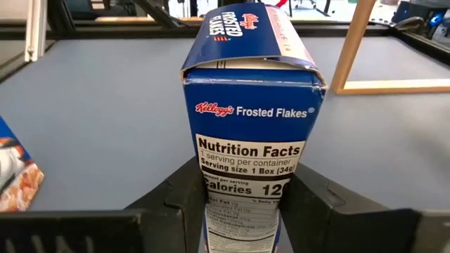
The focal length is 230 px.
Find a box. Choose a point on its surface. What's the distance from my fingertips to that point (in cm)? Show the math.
Where the fingertips would meet: pixel (245, 163), depth ≈ 10.9 cm
Box: pixel (254, 84), depth ≈ 6.1 cm
Ahead = object depth - fingertip depth = 6.1 - 10.9 = -4.8 cm
Right of the fingertips ≈ -0.2 cm
Down from the fingertips ≈ -2.9 cm
Straight-line distance = √(ahead² + right² + down²) = √((-4.8)² + (-0.2)² + (-2.9)²) = 5.6 cm
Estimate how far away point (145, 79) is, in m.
0.348
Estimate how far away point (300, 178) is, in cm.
7.6
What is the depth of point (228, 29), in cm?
7.5
